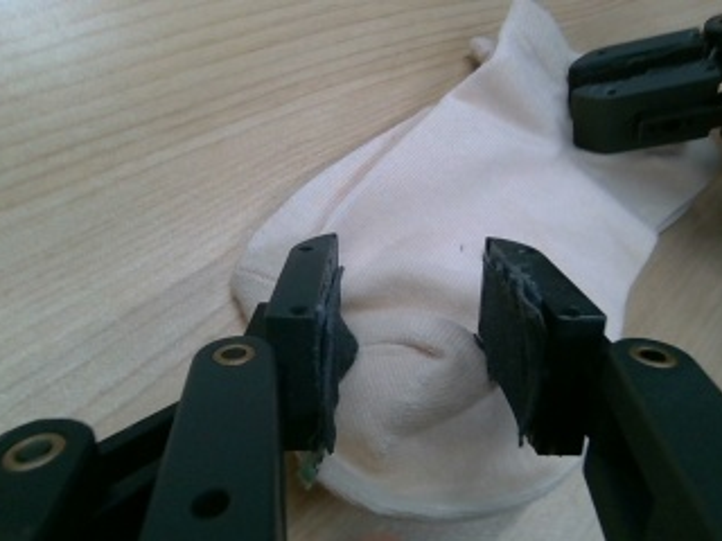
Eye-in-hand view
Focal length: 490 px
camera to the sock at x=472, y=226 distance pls 12.6 centimeters
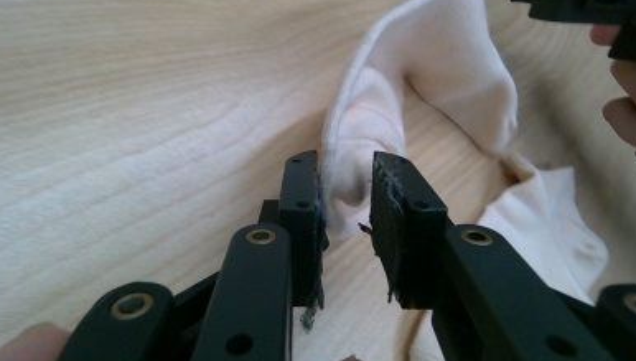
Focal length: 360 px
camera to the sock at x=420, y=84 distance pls 17.7 centimeters
